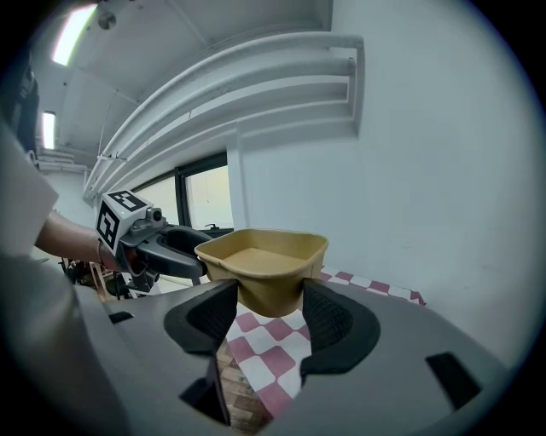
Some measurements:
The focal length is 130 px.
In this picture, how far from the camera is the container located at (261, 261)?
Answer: 6 inches
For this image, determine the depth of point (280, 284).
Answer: 3 inches
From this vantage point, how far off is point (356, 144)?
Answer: 32 inches
